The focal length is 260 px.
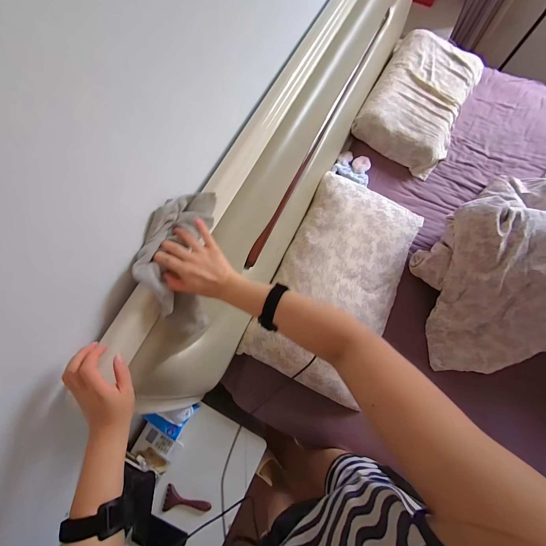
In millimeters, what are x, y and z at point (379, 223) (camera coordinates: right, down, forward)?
(351, -165, 857)

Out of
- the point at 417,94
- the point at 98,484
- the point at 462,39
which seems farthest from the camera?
the point at 462,39

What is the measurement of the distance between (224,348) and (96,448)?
547mm

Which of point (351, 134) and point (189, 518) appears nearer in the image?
point (189, 518)

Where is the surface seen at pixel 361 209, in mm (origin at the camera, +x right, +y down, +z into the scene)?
(296, -210, 863)

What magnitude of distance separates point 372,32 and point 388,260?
763mm

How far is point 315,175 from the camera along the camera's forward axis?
2.910 ft

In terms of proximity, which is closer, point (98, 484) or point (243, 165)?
point (98, 484)

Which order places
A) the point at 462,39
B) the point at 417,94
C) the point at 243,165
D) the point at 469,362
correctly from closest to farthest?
the point at 243,165, the point at 469,362, the point at 417,94, the point at 462,39

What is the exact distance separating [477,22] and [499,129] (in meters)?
0.909

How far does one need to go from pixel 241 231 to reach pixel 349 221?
395 millimetres

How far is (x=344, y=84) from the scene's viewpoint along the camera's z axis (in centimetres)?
82.4

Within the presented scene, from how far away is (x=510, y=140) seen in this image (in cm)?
107.9

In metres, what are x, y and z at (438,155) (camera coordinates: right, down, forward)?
(0.645, -0.456, 1.009)

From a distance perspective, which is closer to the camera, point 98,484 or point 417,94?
point 98,484

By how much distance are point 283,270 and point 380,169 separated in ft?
2.085

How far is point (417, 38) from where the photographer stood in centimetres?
110.0

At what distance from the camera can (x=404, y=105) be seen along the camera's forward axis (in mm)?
1012

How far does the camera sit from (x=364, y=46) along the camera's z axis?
0.852 m

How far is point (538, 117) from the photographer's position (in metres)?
1.121

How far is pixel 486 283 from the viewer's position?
735mm

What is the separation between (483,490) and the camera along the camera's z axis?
190 mm

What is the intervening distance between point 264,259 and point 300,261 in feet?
0.367
